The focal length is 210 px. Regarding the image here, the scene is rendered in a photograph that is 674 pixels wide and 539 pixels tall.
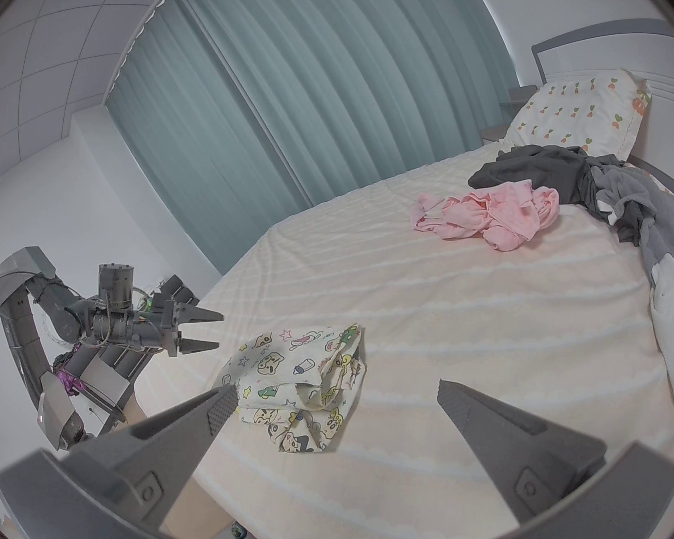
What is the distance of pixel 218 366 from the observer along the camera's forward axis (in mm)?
493

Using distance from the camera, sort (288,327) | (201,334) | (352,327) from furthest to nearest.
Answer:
1. (201,334)
2. (288,327)
3. (352,327)

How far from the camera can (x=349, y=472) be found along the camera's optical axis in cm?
19.1

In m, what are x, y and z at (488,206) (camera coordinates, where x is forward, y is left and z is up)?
(0.369, -0.304, 0.128)

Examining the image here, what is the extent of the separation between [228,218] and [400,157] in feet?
5.478

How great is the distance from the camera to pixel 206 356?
564mm

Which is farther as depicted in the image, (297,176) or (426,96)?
(297,176)

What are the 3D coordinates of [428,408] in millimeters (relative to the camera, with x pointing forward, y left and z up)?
(218, -112, -166)

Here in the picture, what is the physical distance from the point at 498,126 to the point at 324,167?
4.071 ft

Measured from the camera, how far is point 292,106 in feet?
4.137

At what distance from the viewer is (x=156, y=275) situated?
1.967 m

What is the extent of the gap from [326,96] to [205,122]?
1.055 metres

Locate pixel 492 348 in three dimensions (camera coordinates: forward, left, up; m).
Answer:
(0.233, -0.204, -0.100)

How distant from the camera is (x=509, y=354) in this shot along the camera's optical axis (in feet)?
0.698

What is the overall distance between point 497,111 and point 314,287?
5.322ft

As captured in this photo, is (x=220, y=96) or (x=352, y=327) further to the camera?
(x=220, y=96)

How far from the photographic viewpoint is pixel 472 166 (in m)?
0.743

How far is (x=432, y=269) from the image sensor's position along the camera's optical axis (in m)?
0.415

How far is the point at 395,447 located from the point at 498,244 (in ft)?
1.227

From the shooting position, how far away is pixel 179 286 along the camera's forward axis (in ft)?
6.891

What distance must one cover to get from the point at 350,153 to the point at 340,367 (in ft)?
4.769

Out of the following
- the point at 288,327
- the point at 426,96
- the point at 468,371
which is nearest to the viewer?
the point at 468,371

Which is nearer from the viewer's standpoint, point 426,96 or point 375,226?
point 375,226
